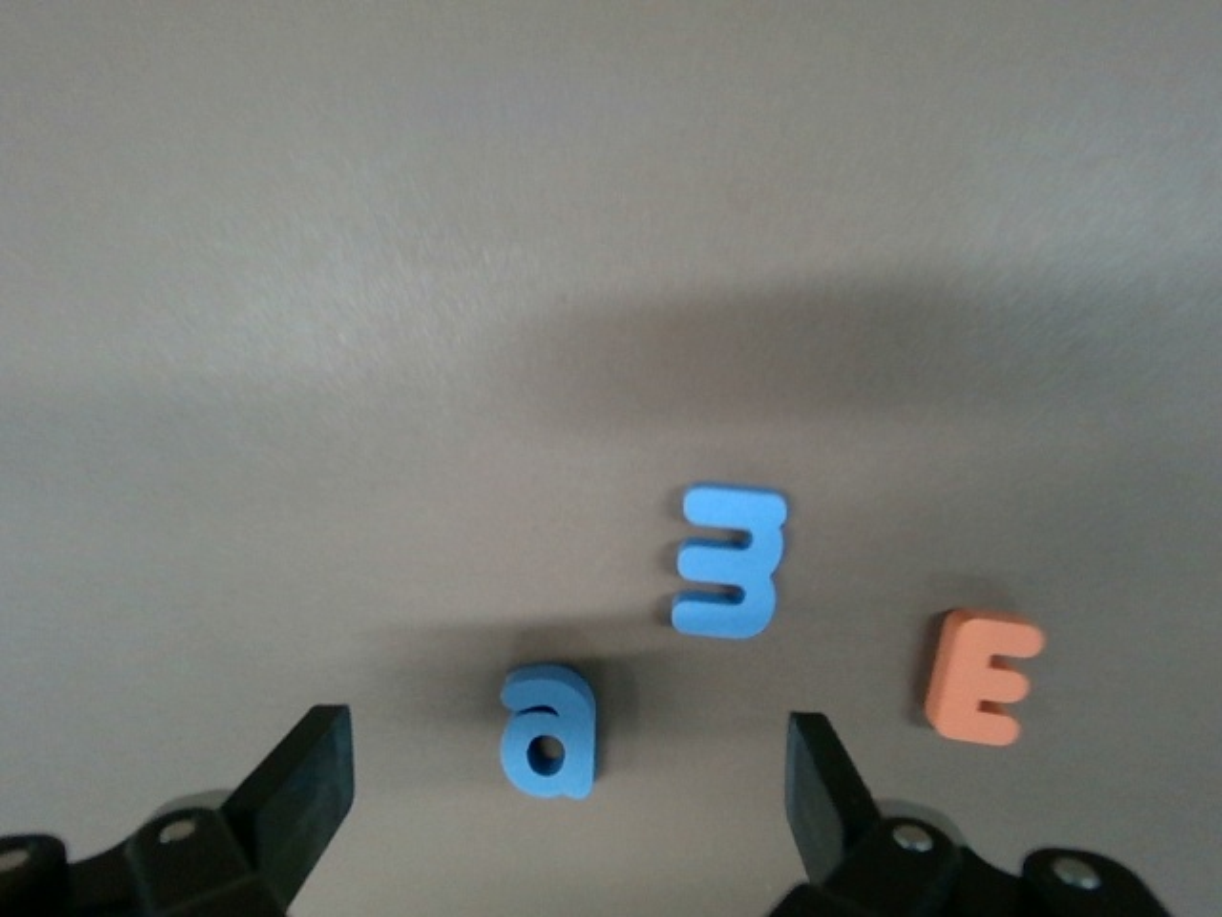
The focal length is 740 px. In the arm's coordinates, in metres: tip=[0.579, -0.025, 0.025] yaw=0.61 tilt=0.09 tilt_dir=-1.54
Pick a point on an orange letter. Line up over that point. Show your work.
Orange letter: pixel (974, 682)
Spot straight below the gripper: (579, 703)
Offset right in the picture ≈ 0.098 m
Offset up in the picture ≈ 0.004 m
Picture right, in the arm's axes = (cos(yaw), sin(yaw)) = (cos(0.61), sin(0.61)) = (0.820, 0.573)
Picture up, in the arm's axes = (-sin(yaw), cos(yaw)) = (-0.573, 0.820)
Move = offset right × picture right + offset up × picture up = 0.098 × (0.820, 0.573) + 0.004 × (-0.573, 0.820) = (0.078, 0.059) m
Goal = tip + move = (0.579, -0.025) + (0.078, 0.059) = (0.657, 0.034) m
Length of the move = √(0.078² + 0.059²) = 0.098 m
Lined up before the move (within 0.02 m)? 0.098 ≥ 0.02, so no
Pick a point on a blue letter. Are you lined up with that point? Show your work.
Blue letter: pixel (548, 698)
Spot straight below the gripper: (579, 703)
Offset right in the picture ≈ -0.007 m
Offset up in the picture ≈ 0.002 m
Picture right, in the arm's axes = (cos(yaw), sin(yaw)) = (cos(0.61), sin(0.61)) = (0.820, 0.573)
Picture up, in the arm's axes = (-sin(yaw), cos(yaw)) = (-0.573, 0.820)
Move = offset right × picture right + offset up × picture up = -0.007 × (0.820, 0.573) + 0.002 × (-0.573, 0.820) = (-0.007, -0.002) m
Goal = tip + move = (0.579, -0.025) + (-0.007, -0.002) = (0.572, -0.027) m
Length of the move = √((-0.007)² + (-0.002)²) = 0.007 m
Lined up (within 0.02 m)? 0.007 < 0.02, so yes
